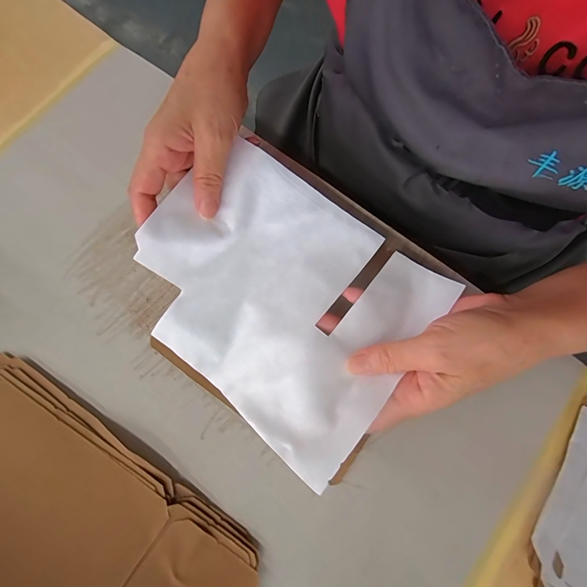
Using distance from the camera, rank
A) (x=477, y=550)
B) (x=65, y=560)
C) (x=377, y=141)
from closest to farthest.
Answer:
(x=65, y=560) → (x=477, y=550) → (x=377, y=141)

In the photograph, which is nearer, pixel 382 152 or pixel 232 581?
pixel 232 581

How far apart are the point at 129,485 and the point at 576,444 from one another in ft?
1.118

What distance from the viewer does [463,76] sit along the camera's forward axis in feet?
0.621

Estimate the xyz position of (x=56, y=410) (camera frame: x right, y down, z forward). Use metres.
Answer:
(-0.180, 0.089, 0.259)

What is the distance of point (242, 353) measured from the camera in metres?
0.269

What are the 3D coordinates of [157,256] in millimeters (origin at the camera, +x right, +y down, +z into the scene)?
(-106, -29, 265)

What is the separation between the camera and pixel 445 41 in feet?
0.598

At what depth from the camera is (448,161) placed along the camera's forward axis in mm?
240

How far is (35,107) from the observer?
32.5 centimetres

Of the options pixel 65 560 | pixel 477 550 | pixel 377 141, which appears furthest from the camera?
pixel 377 141

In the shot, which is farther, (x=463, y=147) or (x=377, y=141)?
(x=377, y=141)

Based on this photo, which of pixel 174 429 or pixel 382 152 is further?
pixel 382 152

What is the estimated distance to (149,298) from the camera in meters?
0.290

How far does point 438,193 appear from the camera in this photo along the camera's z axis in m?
0.307

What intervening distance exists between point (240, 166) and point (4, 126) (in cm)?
24.1

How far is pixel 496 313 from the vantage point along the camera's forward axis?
206 mm

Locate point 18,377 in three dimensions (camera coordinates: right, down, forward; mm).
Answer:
(-214, 66, 266)

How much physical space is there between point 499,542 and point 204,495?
0.222m

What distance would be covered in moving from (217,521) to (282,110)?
45.0cm

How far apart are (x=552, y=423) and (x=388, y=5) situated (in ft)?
1.059

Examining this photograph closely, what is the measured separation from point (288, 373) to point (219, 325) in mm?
72

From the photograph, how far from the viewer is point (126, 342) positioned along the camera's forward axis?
0.281m
